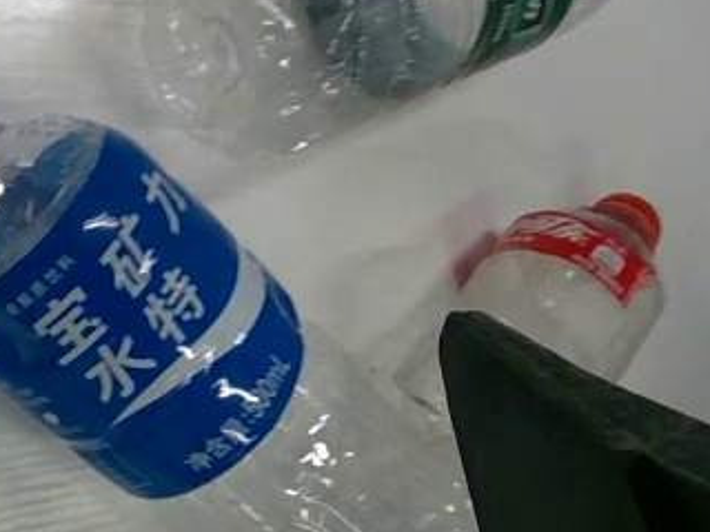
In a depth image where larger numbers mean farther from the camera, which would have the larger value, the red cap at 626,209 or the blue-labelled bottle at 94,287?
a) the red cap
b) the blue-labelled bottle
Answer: a
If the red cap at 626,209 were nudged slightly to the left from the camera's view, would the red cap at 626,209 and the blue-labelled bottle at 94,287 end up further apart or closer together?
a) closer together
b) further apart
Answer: a
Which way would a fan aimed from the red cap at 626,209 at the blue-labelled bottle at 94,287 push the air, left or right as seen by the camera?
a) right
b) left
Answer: b
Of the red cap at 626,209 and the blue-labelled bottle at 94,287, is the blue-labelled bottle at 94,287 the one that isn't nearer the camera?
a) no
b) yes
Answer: a
